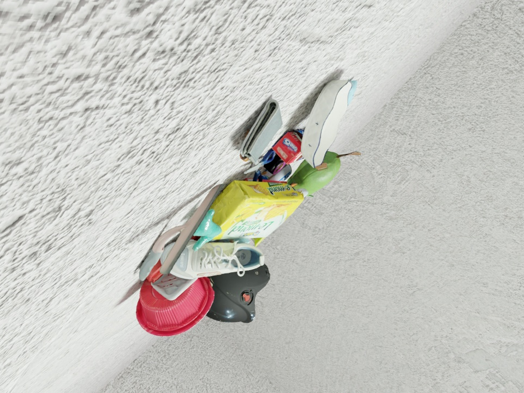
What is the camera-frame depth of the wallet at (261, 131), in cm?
85.7
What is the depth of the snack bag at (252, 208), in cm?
114.2
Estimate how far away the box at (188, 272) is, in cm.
115.7
